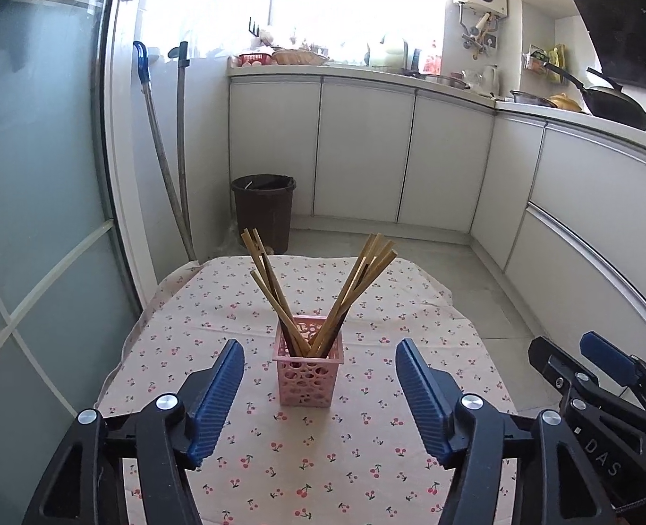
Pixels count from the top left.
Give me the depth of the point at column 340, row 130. The point at column 340, row 130 sits about 115.7 cm away.
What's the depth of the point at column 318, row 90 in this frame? 107.4 cm.
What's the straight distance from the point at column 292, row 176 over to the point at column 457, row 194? Around 78.6 cm.
